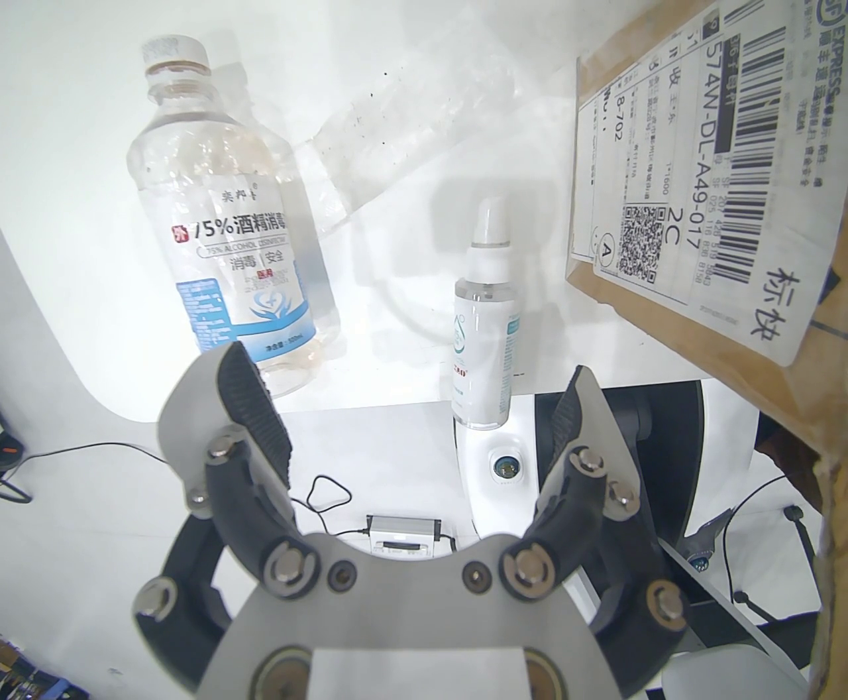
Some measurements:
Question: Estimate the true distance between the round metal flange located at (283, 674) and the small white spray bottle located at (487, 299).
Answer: 6.4 inches

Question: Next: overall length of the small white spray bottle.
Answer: 5.4 inches

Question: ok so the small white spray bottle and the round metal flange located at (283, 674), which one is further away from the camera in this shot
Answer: the small white spray bottle

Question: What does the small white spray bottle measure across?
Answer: 1.4 inches

